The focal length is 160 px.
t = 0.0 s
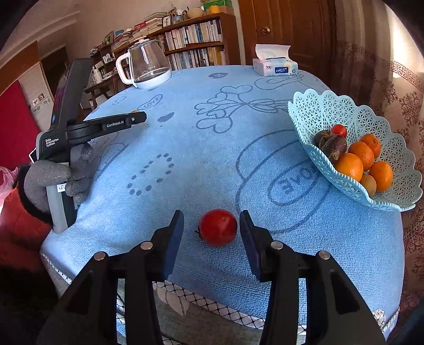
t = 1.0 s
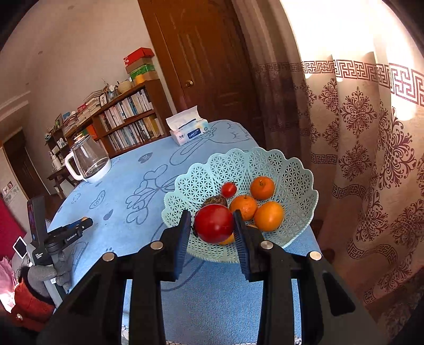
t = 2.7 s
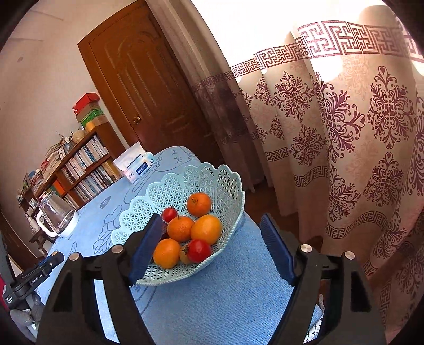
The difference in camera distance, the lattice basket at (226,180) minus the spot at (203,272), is 8 cm.
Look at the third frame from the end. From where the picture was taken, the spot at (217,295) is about 9 cm away.
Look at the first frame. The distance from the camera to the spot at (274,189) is 15 cm.
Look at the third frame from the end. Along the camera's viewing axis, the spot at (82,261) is 12 cm out.
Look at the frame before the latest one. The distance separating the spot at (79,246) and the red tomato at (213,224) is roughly 38 cm.
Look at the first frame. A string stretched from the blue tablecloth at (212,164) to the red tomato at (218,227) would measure 9 cm.
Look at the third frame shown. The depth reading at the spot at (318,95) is 26 cm.
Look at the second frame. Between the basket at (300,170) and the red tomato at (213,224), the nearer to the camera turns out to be the red tomato.
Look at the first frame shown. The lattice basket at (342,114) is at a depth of 19 cm.
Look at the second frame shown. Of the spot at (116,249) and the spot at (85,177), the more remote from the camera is the spot at (85,177).
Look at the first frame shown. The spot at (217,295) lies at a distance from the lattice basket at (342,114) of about 30 cm.
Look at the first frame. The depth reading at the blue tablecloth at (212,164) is 19 cm.
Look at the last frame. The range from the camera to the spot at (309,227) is 61 cm.
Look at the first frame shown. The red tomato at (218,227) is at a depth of 11 cm.
